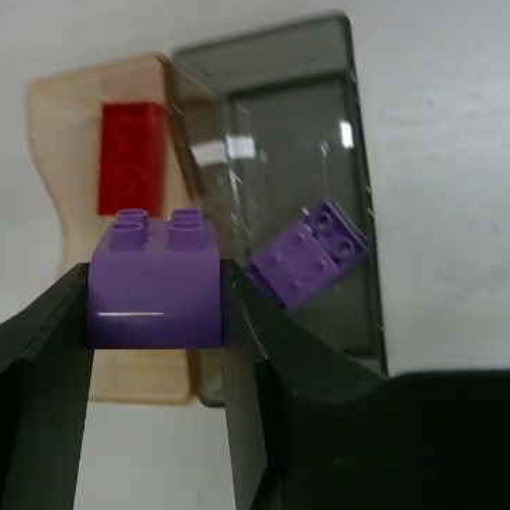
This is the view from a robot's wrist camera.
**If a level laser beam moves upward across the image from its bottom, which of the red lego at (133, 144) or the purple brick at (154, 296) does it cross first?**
the purple brick

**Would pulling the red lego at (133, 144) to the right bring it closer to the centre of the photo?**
yes

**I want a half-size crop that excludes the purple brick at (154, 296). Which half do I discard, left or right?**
left

